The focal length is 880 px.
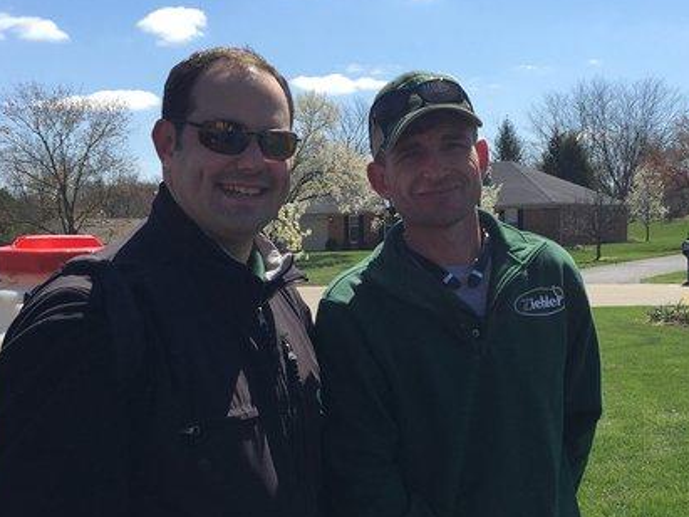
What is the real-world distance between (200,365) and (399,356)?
76cm

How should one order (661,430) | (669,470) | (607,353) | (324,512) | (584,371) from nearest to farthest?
(324,512)
(584,371)
(669,470)
(661,430)
(607,353)

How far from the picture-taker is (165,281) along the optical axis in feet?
5.93

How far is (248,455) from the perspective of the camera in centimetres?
180

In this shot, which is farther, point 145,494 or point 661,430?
point 661,430

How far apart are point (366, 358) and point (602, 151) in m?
76.5

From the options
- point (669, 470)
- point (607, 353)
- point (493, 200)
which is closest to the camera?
point (669, 470)

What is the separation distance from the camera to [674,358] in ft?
34.6

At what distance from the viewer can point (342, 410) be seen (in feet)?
7.58

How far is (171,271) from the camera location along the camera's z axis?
6.07ft

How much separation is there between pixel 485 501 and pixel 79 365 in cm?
123

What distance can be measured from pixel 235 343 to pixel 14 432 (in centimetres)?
49

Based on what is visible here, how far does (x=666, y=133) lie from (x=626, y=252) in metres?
30.9

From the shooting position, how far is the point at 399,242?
2631 mm

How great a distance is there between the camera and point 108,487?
64.1 inches

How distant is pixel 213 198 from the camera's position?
6.64 ft

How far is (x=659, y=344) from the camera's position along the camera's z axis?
11.7 meters

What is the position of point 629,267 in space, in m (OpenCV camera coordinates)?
(10.53, 0.34, 32.74)

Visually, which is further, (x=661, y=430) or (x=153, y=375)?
(x=661, y=430)

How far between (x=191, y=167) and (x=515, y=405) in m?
1.07

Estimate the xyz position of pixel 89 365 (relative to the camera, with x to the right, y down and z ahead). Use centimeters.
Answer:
(-47, 19, 160)

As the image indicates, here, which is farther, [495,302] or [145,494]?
[495,302]

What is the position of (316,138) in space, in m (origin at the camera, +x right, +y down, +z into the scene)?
(-1.65, -6.92, 50.72)
